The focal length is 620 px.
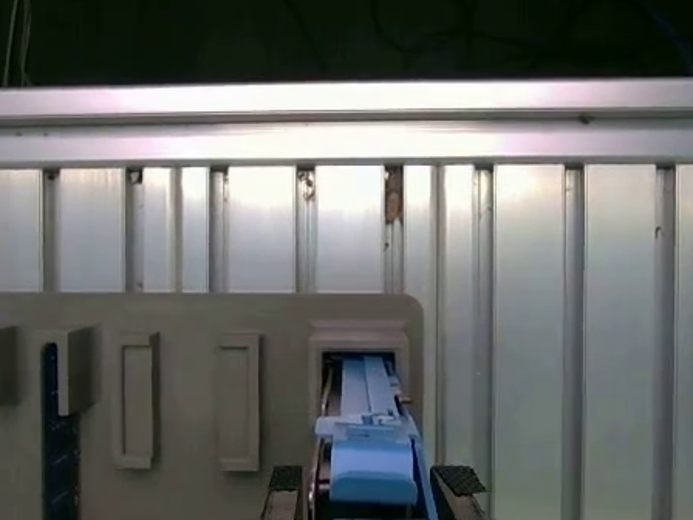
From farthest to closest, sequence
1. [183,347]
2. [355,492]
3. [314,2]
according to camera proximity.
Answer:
[314,2], [183,347], [355,492]

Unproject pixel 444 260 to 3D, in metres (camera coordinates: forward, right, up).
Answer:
(0.276, 0.044, 0.000)

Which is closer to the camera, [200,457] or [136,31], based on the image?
[200,457]

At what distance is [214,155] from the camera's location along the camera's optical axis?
277 millimetres

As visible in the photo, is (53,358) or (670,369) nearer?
(53,358)

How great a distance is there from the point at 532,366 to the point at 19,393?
0.23 metres

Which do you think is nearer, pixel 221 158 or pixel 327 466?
pixel 327 466

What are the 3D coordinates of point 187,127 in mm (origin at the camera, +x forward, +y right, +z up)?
(278, -73, 61)

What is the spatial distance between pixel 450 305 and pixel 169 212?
0.14 meters

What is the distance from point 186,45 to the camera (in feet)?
3.54

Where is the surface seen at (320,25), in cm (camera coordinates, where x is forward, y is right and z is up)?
(107.3, -4.5, 41.3)

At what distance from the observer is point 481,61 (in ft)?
3.49

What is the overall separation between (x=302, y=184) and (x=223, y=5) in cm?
92.4

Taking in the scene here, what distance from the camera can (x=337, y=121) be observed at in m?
0.28

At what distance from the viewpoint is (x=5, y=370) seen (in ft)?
0.86

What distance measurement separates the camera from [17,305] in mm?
272

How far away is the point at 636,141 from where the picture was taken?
0.27m

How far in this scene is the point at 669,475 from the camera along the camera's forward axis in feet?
0.90

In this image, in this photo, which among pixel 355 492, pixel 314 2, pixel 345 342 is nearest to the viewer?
pixel 355 492

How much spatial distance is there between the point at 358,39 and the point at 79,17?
20.00 inches

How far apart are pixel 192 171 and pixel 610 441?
0.733 ft

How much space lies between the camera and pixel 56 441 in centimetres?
25.4

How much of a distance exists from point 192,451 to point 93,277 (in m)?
0.09
